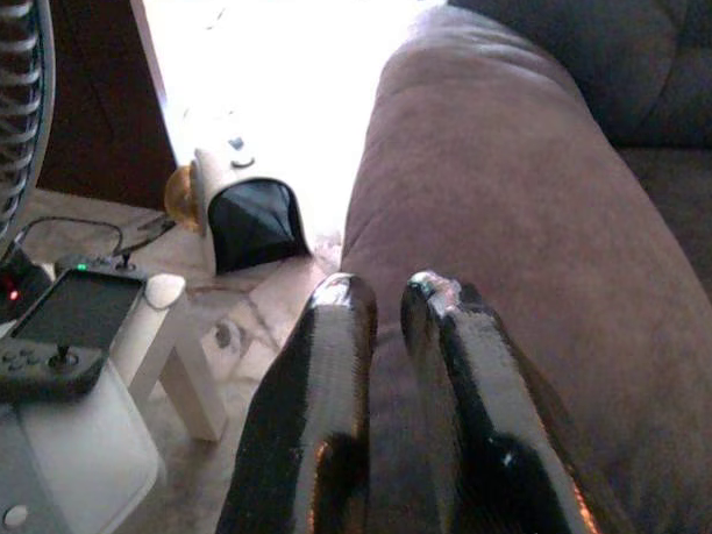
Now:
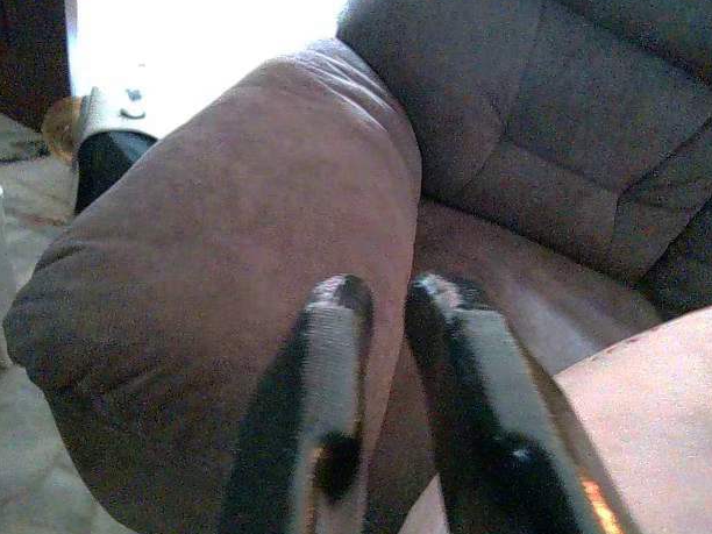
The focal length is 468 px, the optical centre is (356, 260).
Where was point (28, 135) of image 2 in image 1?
[149, 215]
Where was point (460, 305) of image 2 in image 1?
on the gripper
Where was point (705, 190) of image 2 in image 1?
out of view
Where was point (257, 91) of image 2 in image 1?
[424, 90]
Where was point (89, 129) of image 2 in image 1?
[210, 192]
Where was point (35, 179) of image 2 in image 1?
[170, 254]
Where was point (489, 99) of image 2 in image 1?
[658, 4]
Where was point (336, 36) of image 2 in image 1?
[448, 3]
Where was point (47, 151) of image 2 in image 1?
[172, 225]
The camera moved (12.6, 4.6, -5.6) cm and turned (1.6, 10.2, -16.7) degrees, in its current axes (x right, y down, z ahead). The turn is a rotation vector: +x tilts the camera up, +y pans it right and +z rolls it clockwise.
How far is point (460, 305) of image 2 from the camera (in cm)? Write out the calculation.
Same point in image 1: it moves with the camera, so can't triangulate
Depth by eye ≈ 7.6 cm
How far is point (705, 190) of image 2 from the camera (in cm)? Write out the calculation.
Same point in image 1: out of view, so can't triangulate
Depth by eye ≈ 73.6 cm
